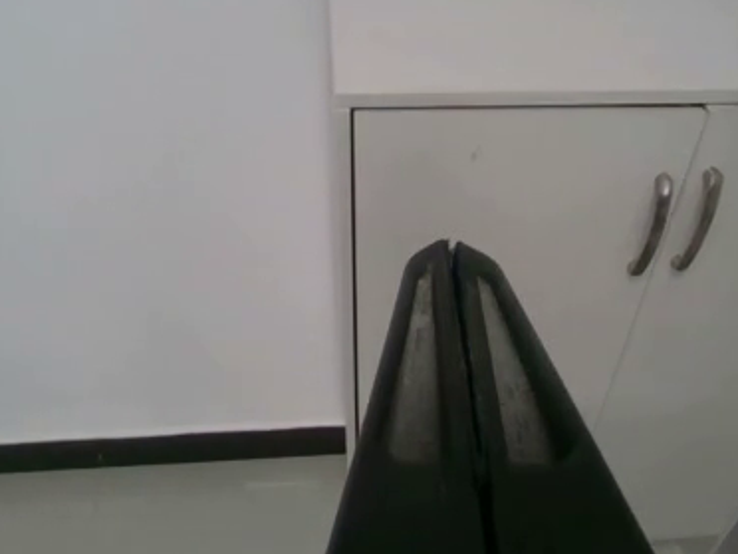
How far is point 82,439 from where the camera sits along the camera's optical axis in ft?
3.27

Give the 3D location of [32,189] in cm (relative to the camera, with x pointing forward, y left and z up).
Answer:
(72.5, 36.8, 9.5)

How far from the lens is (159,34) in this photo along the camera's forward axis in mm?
634

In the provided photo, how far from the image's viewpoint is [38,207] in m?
0.74

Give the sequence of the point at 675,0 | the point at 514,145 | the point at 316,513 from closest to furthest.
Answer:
the point at 514,145
the point at 675,0
the point at 316,513

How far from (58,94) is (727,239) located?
634mm

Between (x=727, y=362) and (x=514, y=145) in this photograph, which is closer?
(x=514, y=145)

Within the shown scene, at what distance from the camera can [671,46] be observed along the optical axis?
0.47 metres

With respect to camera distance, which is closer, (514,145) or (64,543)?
(514,145)

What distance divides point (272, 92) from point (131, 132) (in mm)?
155

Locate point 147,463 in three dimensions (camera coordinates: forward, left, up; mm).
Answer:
(1027, 348, -295)

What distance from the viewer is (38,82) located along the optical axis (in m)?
0.65

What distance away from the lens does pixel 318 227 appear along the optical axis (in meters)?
0.78

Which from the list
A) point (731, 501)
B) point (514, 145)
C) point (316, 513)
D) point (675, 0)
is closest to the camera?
point (514, 145)

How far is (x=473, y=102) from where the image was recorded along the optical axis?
1.288 ft

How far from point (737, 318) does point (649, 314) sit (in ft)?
0.29

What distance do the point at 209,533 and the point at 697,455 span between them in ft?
2.24

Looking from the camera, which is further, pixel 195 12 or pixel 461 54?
pixel 195 12

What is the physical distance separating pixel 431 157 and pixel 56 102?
44.7cm

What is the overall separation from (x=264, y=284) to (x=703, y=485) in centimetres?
58.7

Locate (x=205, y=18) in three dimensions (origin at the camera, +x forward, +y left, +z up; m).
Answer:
(0.628, 0.155, 0.246)

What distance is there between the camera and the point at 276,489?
1.00m

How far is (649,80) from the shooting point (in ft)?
1.36
